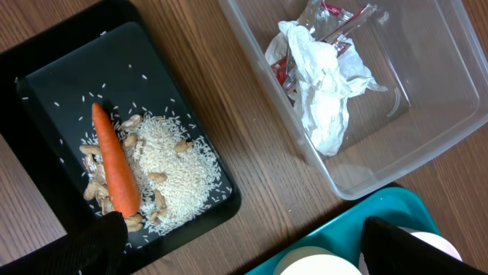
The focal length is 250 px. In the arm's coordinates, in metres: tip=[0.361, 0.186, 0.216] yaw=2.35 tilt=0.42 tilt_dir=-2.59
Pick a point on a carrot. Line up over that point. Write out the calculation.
Carrot: at (120, 179)
Spot straight below the gripper: (226, 156)
Gap right in the picture ≈ -0.120 m
Gap up in the picture ≈ -0.023 m
Picture right, in the arm's axes = (cos(yaw), sin(yaw)) = (cos(2.35), sin(2.35)) = (-0.703, 0.711)
Picture up, in the arm's axes = (-sin(yaw), cos(yaw)) = (-0.711, -0.703)
Move = gap right * picture right + gap up * picture up = -0.120 * (-0.703, 0.711) + (-0.023) * (-0.711, -0.703) = (0.101, -0.069) m
Target = tip + move = (0.361, 0.186) + (0.101, -0.069) = (0.462, 0.117) m
Length of the move = sqrt(0.101^2 + (-0.069)^2) = 0.122 m
Lined up before moving (within 0.02 m)? 0.122 >= 0.02, so no
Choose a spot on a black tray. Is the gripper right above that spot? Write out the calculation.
Black tray: at (62, 65)
Spot straight below the gripper: (226, 156)
Gap right in the picture ≈ -0.195 m
Gap up in the picture ≈ 0.108 m
Picture right, in the arm's axes = (cos(yaw), sin(yaw)) = (cos(2.35), sin(2.35)) = (-0.703, 0.711)
Picture up, in the arm's axes = (-sin(yaw), cos(yaw)) = (-0.711, -0.703)
Move = gap right * picture right + gap up * picture up = -0.195 * (-0.703, 0.711) + 0.108 * (-0.711, -0.703) = (0.060, -0.215) m
Target = tip + move = (0.361, 0.186) + (0.060, -0.215) = (0.421, -0.029) m
Length of the move = sqrt(0.060^2 + (-0.215)^2) = 0.223 m
Lined up (within 0.02 m)? 0.223 >= 0.02, so no
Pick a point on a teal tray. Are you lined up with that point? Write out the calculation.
Teal tray: at (393, 203)
Spot straight below the gripper: (226, 156)
Gap right in the picture ≈ 0.226 m
Gap up in the picture ≈ -0.063 m
Picture right, in the arm's axes = (cos(yaw), sin(yaw)) = (cos(2.35), sin(2.35)) = (-0.703, 0.711)
Picture up, in the arm's axes = (-sin(yaw), cos(yaw)) = (-0.711, -0.703)
Move = gap right * picture right + gap up * picture up = 0.226 * (-0.703, 0.711) + (-0.063) * (-0.711, -0.703) = (-0.114, 0.205) m
Target = tip + move = (0.361, 0.186) + (-0.114, 0.205) = (0.247, 0.391) m
Length of the move = sqrt((-0.114)^2 + 0.205^2) = 0.235 m
Lined up (within 0.02 m)? 0.235 >= 0.02, so no
